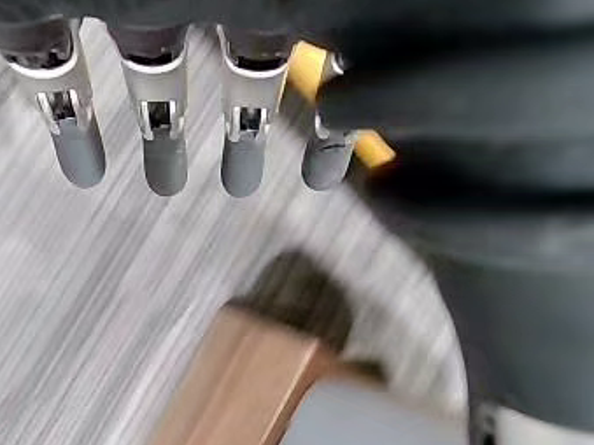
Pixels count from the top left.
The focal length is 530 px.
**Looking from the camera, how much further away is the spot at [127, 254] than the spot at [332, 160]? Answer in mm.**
465 millimeters

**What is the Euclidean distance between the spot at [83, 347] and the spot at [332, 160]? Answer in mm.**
543 millimeters

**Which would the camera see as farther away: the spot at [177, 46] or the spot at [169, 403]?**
The spot at [169, 403]

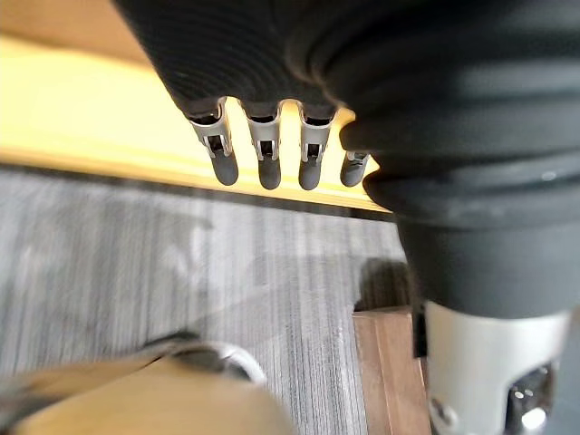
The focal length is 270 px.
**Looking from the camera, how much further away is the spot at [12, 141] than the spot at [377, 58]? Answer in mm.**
269 millimeters

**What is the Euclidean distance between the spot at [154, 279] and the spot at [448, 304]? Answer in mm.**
555 millimeters

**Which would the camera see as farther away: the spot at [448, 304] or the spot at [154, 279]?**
The spot at [154, 279]

